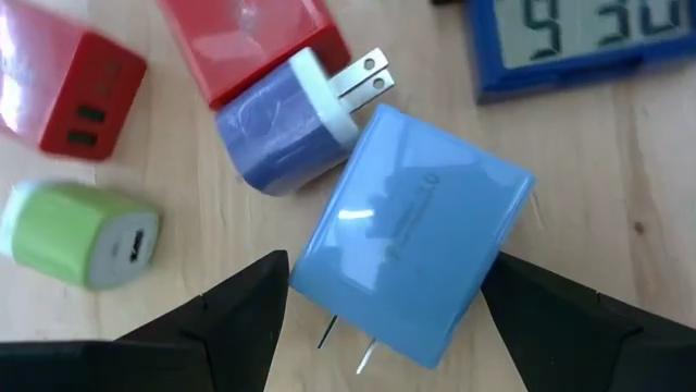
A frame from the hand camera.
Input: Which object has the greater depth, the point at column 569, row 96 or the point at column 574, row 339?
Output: the point at column 569, row 96
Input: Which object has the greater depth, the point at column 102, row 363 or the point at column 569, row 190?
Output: the point at column 569, row 190
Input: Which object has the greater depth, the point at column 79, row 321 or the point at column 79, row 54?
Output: the point at column 79, row 321
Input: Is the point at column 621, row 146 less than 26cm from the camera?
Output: yes
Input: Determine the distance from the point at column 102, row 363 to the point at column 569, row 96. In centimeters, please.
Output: 13cm
